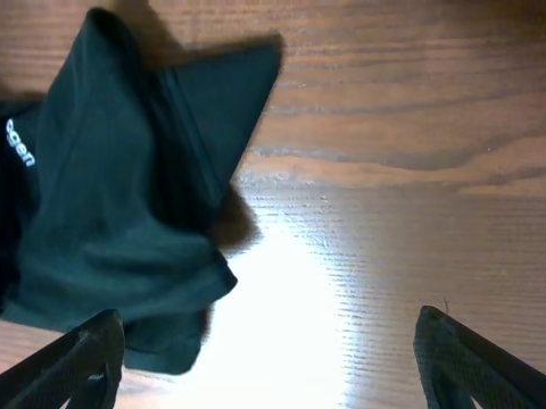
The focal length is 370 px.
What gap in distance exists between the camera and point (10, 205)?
0.829 feet

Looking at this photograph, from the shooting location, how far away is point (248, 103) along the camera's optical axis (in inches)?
9.09

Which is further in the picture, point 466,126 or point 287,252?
point 287,252

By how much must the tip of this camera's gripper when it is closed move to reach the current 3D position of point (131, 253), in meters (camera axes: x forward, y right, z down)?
(0.129, -0.085, -0.004)

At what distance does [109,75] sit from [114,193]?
0.224 ft

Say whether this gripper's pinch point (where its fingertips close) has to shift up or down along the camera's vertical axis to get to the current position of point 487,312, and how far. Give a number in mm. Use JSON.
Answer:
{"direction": "down", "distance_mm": 37}

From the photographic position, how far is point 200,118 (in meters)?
0.23

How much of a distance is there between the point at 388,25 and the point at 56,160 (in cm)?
22.0

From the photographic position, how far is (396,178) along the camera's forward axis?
0.23 meters

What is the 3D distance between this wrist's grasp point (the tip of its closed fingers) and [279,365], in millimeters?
206

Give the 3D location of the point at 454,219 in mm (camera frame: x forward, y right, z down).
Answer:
(233, 114, 10)

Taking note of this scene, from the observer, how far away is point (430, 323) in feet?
0.29

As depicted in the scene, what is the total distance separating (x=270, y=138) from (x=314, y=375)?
179 mm

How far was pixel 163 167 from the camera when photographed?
0.23 meters

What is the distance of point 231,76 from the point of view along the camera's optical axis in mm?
226

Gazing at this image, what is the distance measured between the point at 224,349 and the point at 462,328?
0.24 meters

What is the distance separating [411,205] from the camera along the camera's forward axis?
23.6 cm

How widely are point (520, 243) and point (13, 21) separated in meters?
0.37

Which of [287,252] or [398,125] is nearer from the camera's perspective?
[398,125]

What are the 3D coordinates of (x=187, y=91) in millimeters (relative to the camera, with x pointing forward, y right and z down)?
(228, -53, -70)

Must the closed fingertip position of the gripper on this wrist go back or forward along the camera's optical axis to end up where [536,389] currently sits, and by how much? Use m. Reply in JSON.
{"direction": "back", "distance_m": 0.037}

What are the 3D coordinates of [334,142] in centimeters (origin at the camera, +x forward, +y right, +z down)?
(23.5, 3.9, -3.9)

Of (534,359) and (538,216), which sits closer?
(538,216)

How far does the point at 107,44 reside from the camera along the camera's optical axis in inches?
8.20

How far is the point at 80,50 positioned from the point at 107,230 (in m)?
0.11
